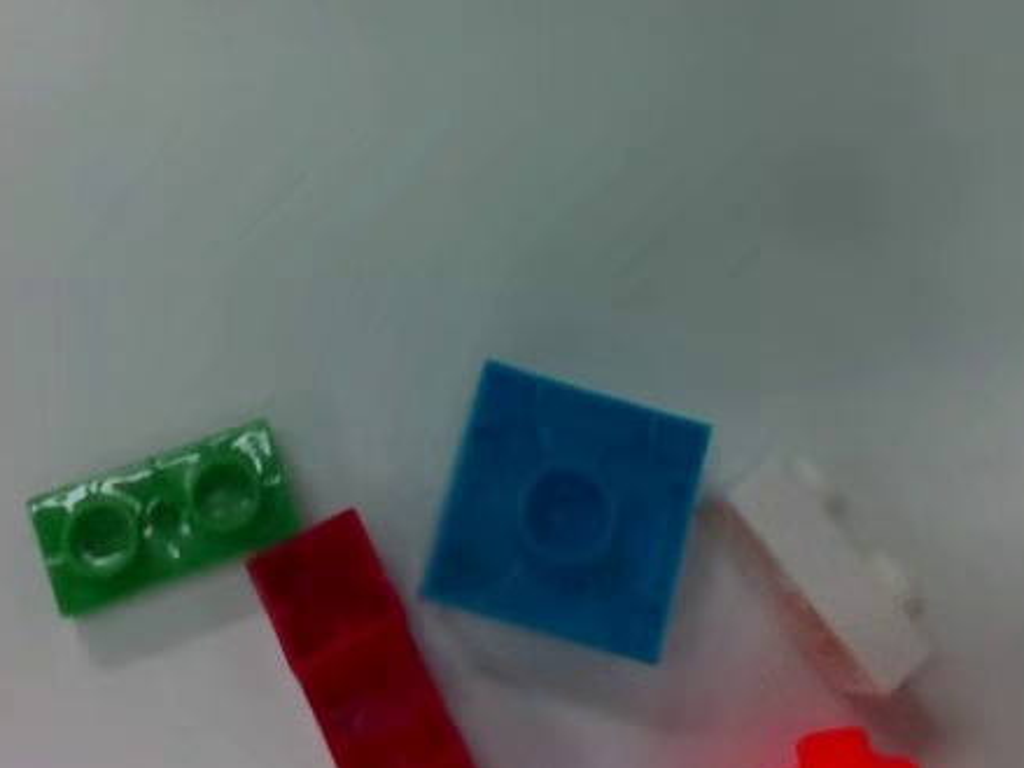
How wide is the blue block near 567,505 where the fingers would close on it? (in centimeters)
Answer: 3 cm
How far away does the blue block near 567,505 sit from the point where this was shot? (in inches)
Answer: 7 in
